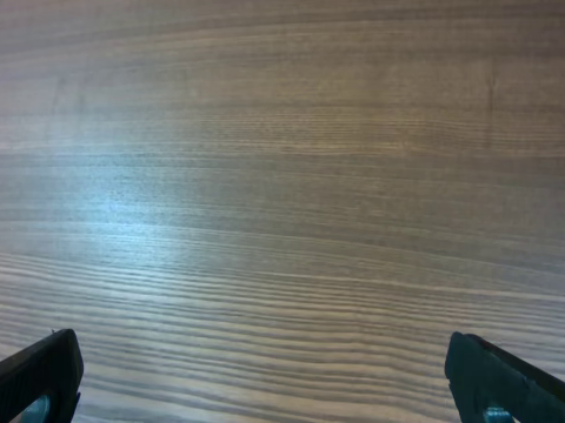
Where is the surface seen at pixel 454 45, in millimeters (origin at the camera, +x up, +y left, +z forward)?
(164, -170, 378)

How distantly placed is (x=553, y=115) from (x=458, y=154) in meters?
0.09

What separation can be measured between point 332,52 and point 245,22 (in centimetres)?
10.9

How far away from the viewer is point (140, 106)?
1.401 feet

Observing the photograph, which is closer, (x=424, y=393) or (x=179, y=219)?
(x=424, y=393)

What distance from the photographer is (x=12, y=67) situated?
0.48 metres

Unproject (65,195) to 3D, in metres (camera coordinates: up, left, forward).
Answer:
(0.018, 0.242, 0.416)

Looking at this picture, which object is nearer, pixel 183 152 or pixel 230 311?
pixel 230 311

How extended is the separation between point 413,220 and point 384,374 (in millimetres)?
135

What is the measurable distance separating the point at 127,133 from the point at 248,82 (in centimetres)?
14.7

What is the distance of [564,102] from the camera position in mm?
347

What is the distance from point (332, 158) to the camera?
14.68 inches

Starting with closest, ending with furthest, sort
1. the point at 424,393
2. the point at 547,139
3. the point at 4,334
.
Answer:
the point at 424,393
the point at 547,139
the point at 4,334

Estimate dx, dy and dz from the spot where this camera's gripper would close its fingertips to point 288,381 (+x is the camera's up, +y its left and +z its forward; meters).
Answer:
(-0.113, -0.008, 0.237)

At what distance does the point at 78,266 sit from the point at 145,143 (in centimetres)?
14.8

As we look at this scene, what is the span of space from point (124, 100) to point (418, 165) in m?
0.33

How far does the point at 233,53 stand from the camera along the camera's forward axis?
422mm

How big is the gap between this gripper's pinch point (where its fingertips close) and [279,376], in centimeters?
26.3

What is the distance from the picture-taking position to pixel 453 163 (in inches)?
13.84

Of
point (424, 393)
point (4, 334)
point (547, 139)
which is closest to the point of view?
point (424, 393)

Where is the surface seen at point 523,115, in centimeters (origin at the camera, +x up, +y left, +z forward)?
(8.7, -21.9, 35.1)

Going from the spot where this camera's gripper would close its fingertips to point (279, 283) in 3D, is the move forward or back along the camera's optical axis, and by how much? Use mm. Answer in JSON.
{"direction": "forward", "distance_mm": 258}

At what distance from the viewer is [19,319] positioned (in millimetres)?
391

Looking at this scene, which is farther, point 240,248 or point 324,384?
point 240,248

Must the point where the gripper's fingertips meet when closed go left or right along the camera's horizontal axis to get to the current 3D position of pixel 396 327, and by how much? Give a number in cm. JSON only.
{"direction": "right", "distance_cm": 9.9}

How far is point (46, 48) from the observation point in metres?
0.47

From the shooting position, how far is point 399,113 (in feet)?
1.22
